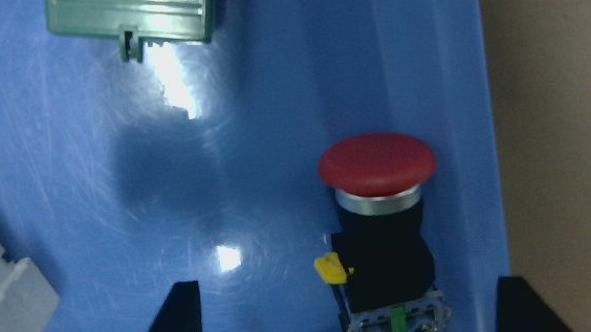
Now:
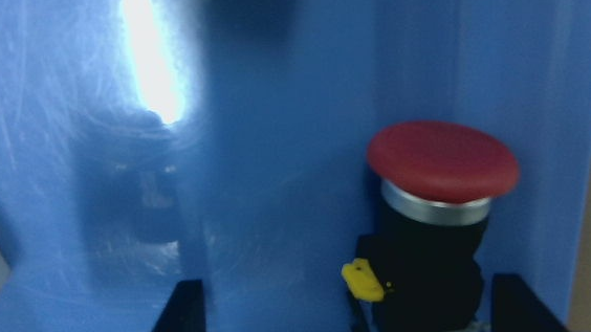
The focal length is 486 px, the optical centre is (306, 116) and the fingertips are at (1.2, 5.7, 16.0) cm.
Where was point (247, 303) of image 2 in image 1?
[253, 303]
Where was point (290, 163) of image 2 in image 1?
[265, 185]
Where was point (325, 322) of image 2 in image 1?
[318, 312]
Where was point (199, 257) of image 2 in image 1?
[208, 270]
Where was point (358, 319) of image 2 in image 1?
[340, 305]
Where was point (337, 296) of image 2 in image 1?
[325, 289]
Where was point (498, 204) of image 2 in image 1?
[426, 189]
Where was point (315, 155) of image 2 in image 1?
[284, 176]
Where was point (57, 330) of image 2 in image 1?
out of view
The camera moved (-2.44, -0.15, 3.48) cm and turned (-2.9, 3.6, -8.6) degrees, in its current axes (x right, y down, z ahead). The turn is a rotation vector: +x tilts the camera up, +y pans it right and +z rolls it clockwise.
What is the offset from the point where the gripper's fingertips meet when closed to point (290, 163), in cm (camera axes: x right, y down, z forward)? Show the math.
Match in image 1: (265, 185)
Lens distortion: small
With the camera's turn undone = (265, 185) rotated by (2.9, -3.6, 8.6) degrees = (226, 151)
Disparity in x = 226 - 290 = -64 px
Pixels from centre = 226 - 306 = -80 px
Depth = (focal length * move right - pixels from centre * move ahead) / disparity = (486 * (-2.44) - (-80) * 3.48) / (-64) = (-1185.84 - (-278.4)) / (-64) = -907.44 / (-64) = 14.2 cm
Right of the camera = (x - centre x) * depth / focal length = (290 - 306) * 14.2 / 486 = -0.5 cm
Down from the camera = (y - centre y) * depth / focal length = (163 - 116) * 14.2 / 486 = 1.4 cm
Offset = (right, down, depth) - fingertips = (-0.5, 1.4, 14.2) - (1.2, 5.7, 16.0) = (-1.7, -4.3, -1.8) cm
Would closing now pinch that exact spot? no
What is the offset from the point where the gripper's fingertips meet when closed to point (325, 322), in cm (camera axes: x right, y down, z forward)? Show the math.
Match in image 1: (318, 312)
Lens distortion: small
With the camera's turn undone = (318, 312) rotated by (2.9, -3.6, 8.6) degrees = (260, 282)
Disparity in x = 260 - 325 = -65 px
Pixels from centre = 260 - 306 = -46 px
Depth = (focal length * move right - pixels from centre * move ahead) / disparity = (486 * (-2.44) - (-46) * 3.48) / (-65) = (-1185.84 - (-160.08)) / (-65) = -1025.76 / (-65) = 15.8 cm
Right of the camera = (x - centre x) * depth / focal length = (325 - 306) * 15.8 / 486 = 0.6 cm
Down from the camera = (y - centre y) * depth / focal length = (322 - 116) * 15.8 / 486 = 6.7 cm
Offset = (right, down, depth) - fingertips = (0.6, 6.7, 15.8) - (1.2, 5.7, 16.0) = (-0.6, 1.0, -0.2) cm
Would closing now pinch that exact spot? yes
